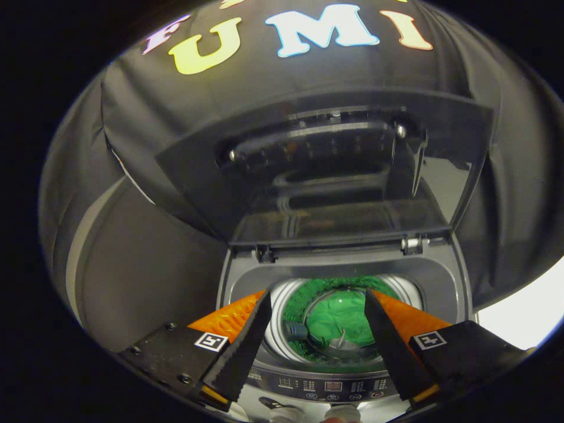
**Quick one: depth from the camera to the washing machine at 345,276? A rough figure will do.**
30 cm

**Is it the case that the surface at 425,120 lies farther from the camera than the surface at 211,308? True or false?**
False

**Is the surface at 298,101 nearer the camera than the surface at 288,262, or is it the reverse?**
The surface at 298,101

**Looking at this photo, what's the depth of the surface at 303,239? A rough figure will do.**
29 cm

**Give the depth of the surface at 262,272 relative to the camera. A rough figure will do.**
33 cm

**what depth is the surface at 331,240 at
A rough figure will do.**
28 cm

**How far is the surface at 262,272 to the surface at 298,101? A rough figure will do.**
30 cm

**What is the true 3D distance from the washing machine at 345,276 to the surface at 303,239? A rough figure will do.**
11 cm

